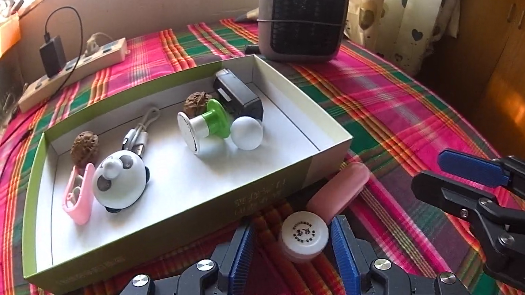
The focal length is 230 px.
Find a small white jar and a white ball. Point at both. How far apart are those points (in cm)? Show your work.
Small white jar: pixel (304, 236), depth ~ 11.7 cm
White ball: pixel (247, 134), depth ~ 16.1 cm
Gap across the image ~ 7.3 cm
Depth gap = 16.1 - 11.7 = 4.4 cm
Total distance = sqrt(gap across the image**2 + depth gap**2) = sqrt(7.3**2 + 4.4**2) = 8.5 cm
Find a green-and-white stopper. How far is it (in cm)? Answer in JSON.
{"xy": [205, 129], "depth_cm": 15.4}
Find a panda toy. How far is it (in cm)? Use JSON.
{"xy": [119, 181], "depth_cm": 11.8}
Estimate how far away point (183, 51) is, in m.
0.297
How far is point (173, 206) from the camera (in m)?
0.133
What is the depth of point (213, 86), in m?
0.201
